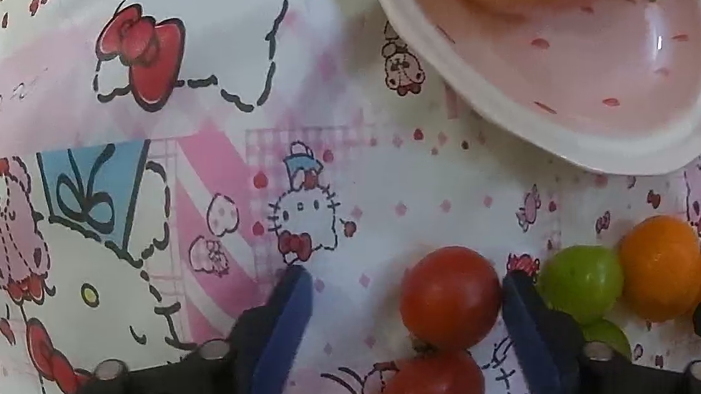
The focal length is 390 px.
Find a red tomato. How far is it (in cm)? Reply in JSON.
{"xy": [449, 305], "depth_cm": 10.8}
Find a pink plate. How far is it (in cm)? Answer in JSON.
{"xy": [622, 85], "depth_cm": 15.1}
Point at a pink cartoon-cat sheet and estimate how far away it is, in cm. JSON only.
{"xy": [196, 105], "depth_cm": 11.1}
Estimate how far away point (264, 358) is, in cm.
7.5
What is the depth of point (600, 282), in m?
0.123
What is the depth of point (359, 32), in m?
0.126
